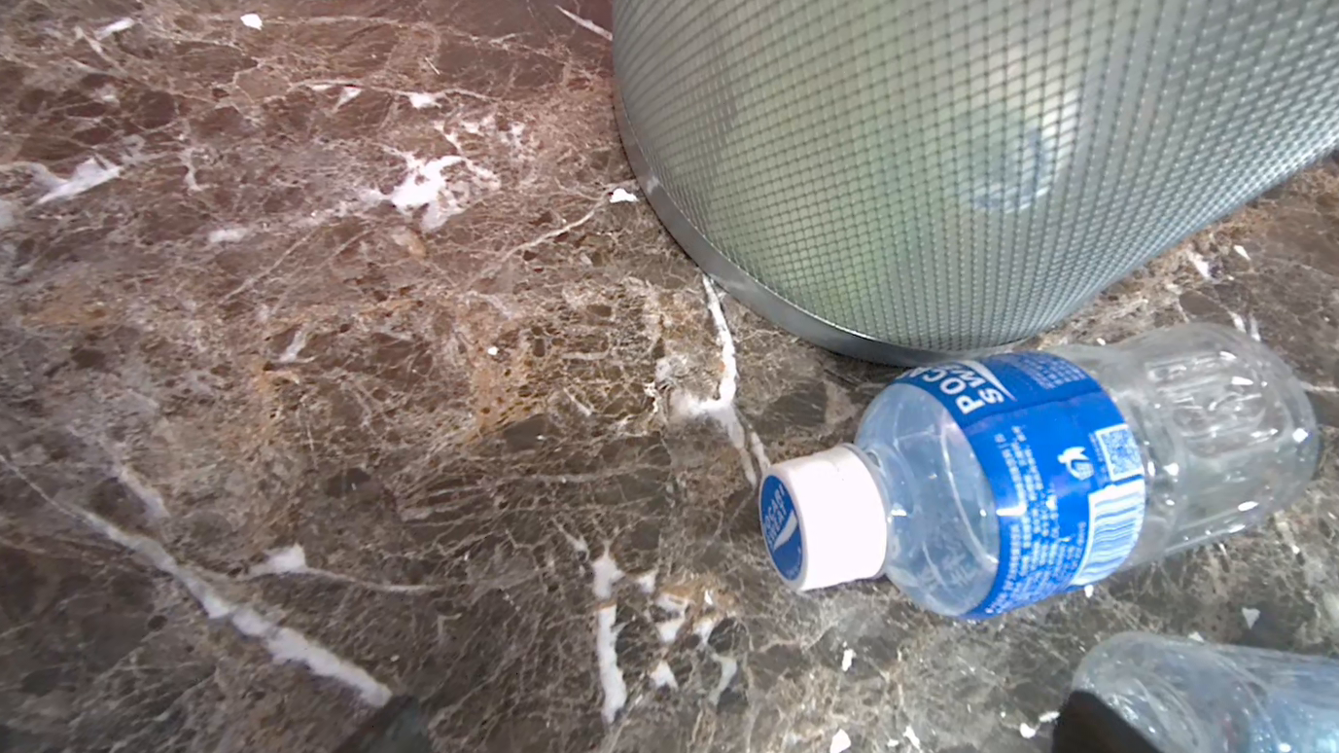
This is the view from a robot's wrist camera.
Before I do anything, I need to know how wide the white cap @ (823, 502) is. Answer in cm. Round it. 3 centimetres.
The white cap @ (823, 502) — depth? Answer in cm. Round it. 16 centimetres.
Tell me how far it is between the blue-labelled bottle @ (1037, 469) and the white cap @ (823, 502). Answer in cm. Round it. 5 centimetres.
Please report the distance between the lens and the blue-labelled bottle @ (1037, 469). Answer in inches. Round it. 6 inches.
